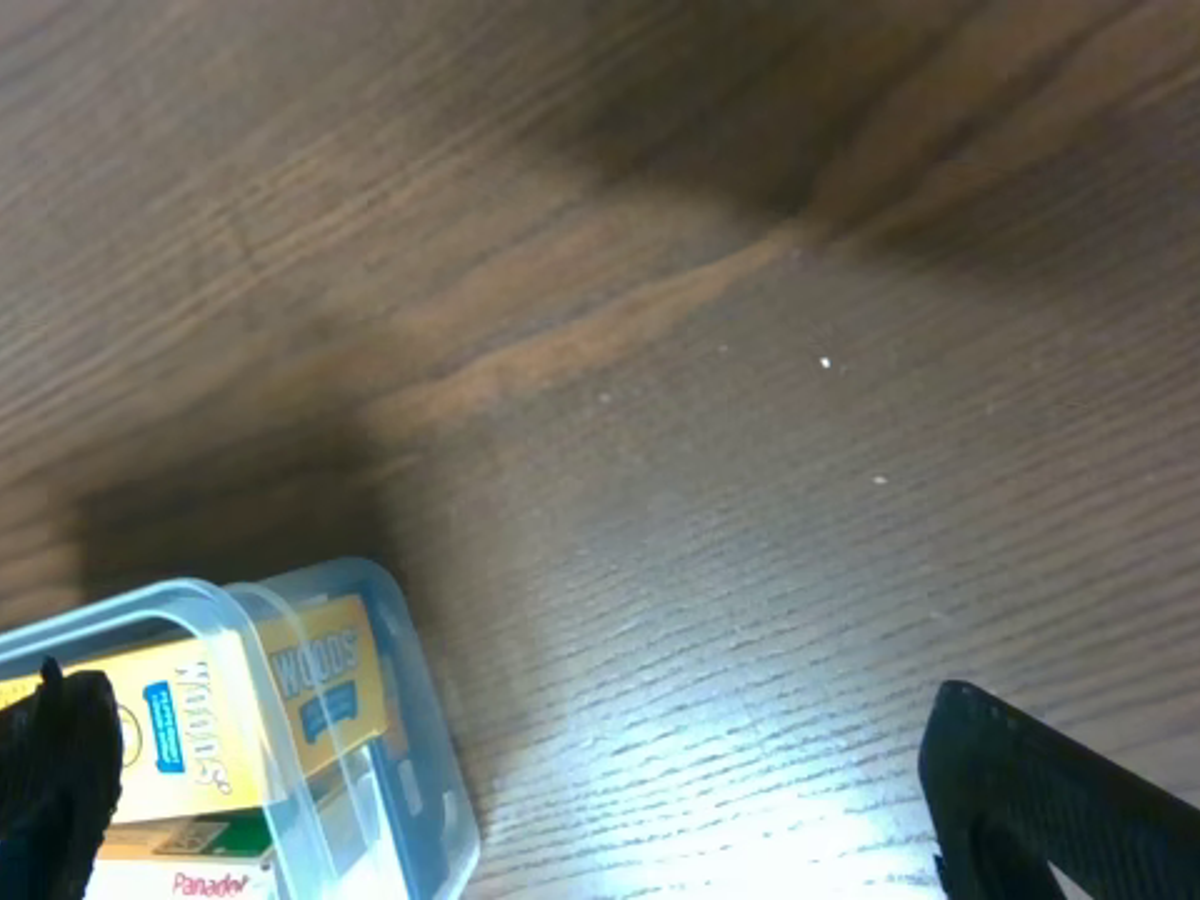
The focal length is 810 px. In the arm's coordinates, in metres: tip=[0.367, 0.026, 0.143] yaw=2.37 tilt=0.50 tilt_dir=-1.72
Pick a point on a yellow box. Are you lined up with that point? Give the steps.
Yellow box: at (186, 761)
Spot straight below the gripper: (678, 551)
Error right in the image ≈ -0.105 m
Error up in the image ≈ -0.043 m
Image right, in the arm's axes = (cos(yaw), sin(yaw)) = (cos(2.37), sin(2.37)) = (-0.717, 0.697)
Image up, in the arm's axes = (-sin(yaw), cos(yaw)) = (-0.697, -0.717)
Move = error right × image right + error up × image up = -0.105 × (-0.717, 0.697) + (-0.043) × (-0.697, -0.717) = (0.105, -0.042) m
Target = tip + move = (0.367, 0.026) + (0.105, -0.042) = (0.472, -0.016) m
Distance to move = √(0.105² + (-0.042)²) = 0.113 m
Lined up (within 0.02 m)? 0.113 ≥ 0.02, so no
